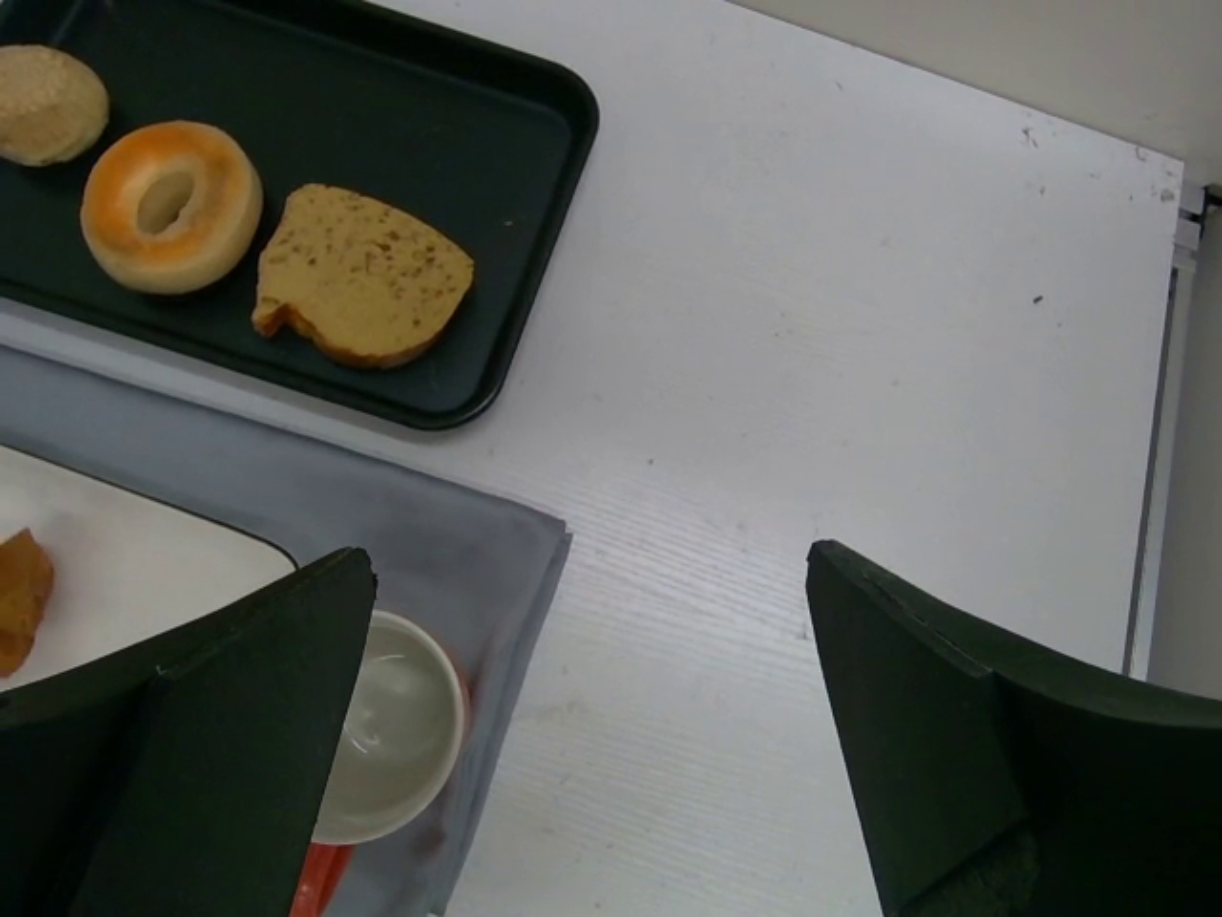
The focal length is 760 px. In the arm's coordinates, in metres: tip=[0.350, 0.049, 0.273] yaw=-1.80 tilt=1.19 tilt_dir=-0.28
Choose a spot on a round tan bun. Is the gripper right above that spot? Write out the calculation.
Round tan bun: pixel (172, 209)
Going straight down, the gripper lands at: (556, 650)
Gap right in the picture ≈ -0.208 m
Gap up in the picture ≈ 0.229 m
Picture right, in the arm's axes = (cos(yaw), sin(yaw)) = (cos(-1.80), sin(-1.80)) = (-0.227, -0.974)
Picture up, in the arm's axes = (-sin(yaw), cos(yaw)) = (0.974, -0.227)
Move = gap right × picture right + gap up × picture up = -0.208 × (-0.227, -0.974) + 0.229 × (0.974, -0.227) = (0.270, 0.151) m
New position = tip + move = (0.350, 0.049) + (0.270, 0.151) = (0.620, 0.200) m
Distance to move = √(0.270² + 0.151²) = 0.309 m
Lined up (within 0.02 m)? 0.309 ≥ 0.02, so no
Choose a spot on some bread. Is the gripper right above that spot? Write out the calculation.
Bread: pixel (363, 277)
Going straight down, the gripper lands at: (556, 650)
Gap right in the picture ≈ -0.104 m
Gap up in the picture ≈ 0.191 m
Picture right, in the arm's axes = (cos(yaw), sin(yaw)) = (cos(-1.80), sin(-1.80)) = (-0.227, -0.974)
Picture up, in the arm's axes = (-sin(yaw), cos(yaw)) = (0.974, -0.227)
Move = gap right × picture right + gap up × picture up = -0.104 × (-0.227, -0.974) + 0.191 × (0.974, -0.227) = (0.210, 0.058) m
New position = tip + move = (0.350, 0.049) + (0.210, 0.058) = (0.560, 0.107) m
Distance to move = √(0.210² + 0.058²) = 0.218 m
Lined up (within 0.02 m)? 0.218 ≥ 0.02, so no
